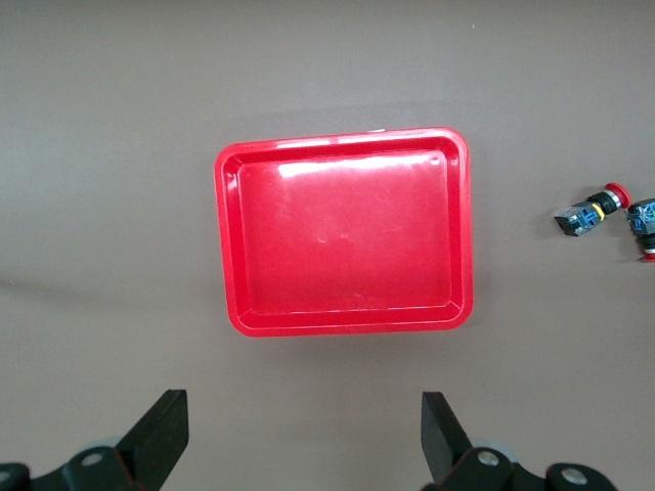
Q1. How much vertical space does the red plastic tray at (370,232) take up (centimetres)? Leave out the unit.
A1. 2.8

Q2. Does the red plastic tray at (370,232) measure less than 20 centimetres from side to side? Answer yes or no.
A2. No.

